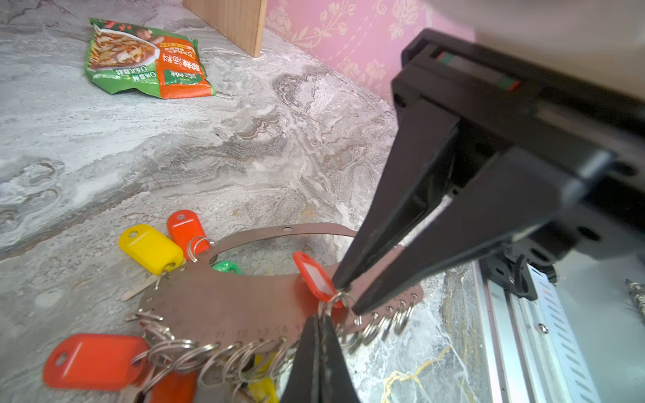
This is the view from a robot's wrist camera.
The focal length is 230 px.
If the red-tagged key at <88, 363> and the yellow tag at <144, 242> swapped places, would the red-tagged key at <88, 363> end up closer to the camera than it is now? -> no
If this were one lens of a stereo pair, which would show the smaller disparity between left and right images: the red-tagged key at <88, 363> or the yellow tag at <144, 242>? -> the yellow tag
